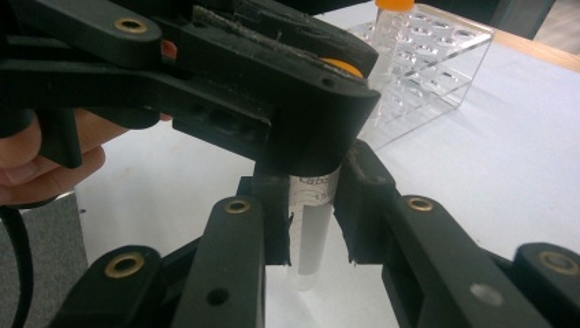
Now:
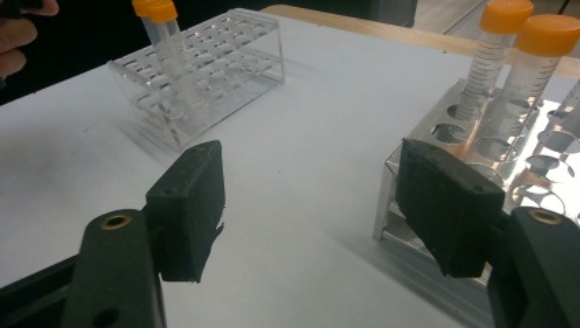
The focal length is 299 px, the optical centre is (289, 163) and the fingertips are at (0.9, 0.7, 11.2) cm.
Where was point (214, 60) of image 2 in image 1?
[413, 72]
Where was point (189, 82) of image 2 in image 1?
[380, 92]
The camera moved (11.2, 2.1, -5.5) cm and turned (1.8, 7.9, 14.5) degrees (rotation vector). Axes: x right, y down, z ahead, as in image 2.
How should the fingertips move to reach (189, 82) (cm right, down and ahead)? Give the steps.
Same point in image 1: (380, 92)
Lens distortion: small
Corrected for the turn = (380, 92) rotated by (-1.8, -7.9, -14.5) degrees = (318, 89)
Disparity in x = 318 - 189 = 129 px
Pixels from centre = 318 - 289 = 29 px
Depth = (focal length · move right - pixels from centre · move ahead) / disparity = (299 · 11.2 - 29 · (-5.5)) / 129 = (3348.8 - (-159.5)) / 129 = 3508.3 / 129 = 27.2 cm
Right of the camera = (x - centre x) · depth / focal length = (189 - 289) · 27.2 / 299 = -9.1 cm
Down from the camera = (y - centre y) · depth / focal length = (82 - 163) · 27.2 / 299 = -7.4 cm
Offset = (right, down, depth) - fingertips = (-9.1, -7.4, 27.2) - (0.9, 0.7, 11.2) = (-10.0, -8.1, 16.0) cm
If I closed now, would that point be between the fingertips? no
